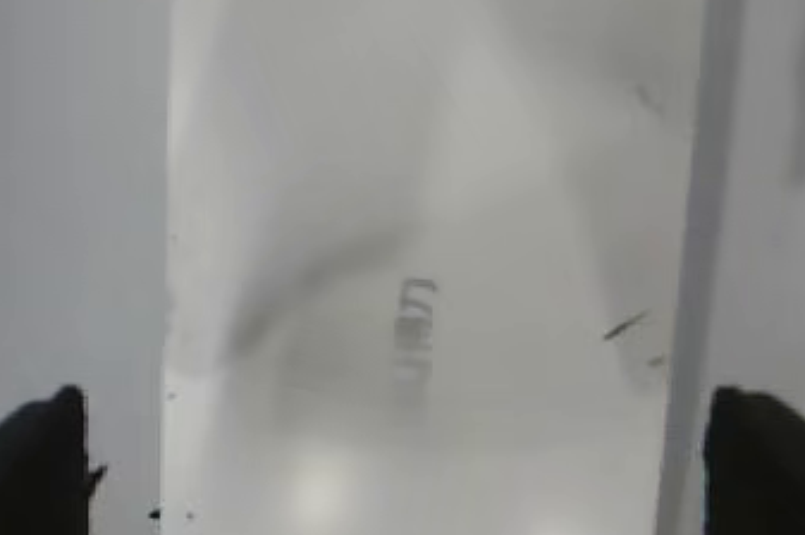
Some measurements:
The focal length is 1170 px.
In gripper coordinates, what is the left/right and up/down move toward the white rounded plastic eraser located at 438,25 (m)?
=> right 0.006; up 0.039
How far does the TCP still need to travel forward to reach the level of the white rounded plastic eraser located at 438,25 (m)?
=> 0.031
